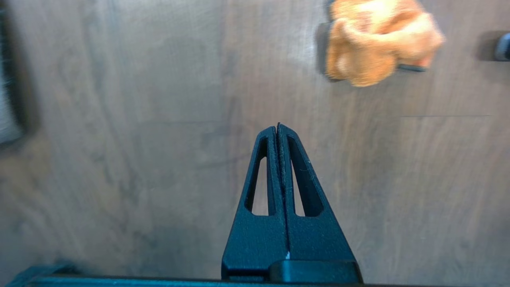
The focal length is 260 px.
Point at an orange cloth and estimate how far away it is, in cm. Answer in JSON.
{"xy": [387, 36], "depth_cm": 25.5}
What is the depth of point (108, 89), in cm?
35.3
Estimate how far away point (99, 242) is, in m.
0.443
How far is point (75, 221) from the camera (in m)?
0.430
